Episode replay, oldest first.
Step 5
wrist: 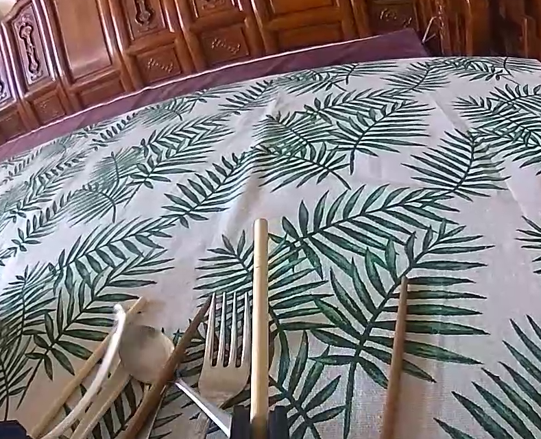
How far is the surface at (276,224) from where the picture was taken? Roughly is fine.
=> 12 in
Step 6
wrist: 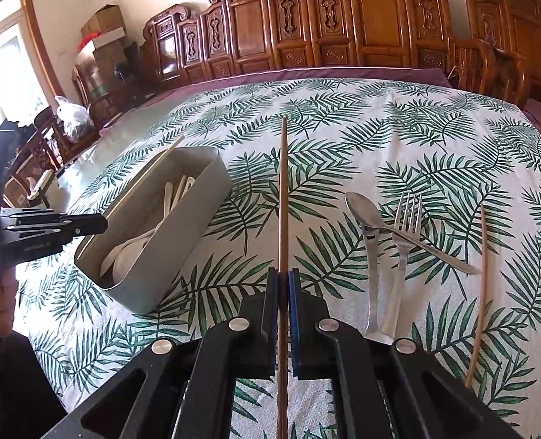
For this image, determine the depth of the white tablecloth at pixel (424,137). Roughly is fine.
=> 12 in
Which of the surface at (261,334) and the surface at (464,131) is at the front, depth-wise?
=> the surface at (261,334)
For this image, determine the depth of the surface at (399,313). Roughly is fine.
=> 6 in
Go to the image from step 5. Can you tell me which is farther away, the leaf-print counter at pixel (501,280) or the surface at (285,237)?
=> the surface at (285,237)
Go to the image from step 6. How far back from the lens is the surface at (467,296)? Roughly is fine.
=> 6 in
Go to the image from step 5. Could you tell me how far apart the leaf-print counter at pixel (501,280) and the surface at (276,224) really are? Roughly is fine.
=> 6 in
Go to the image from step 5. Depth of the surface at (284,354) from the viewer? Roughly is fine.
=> 8 in
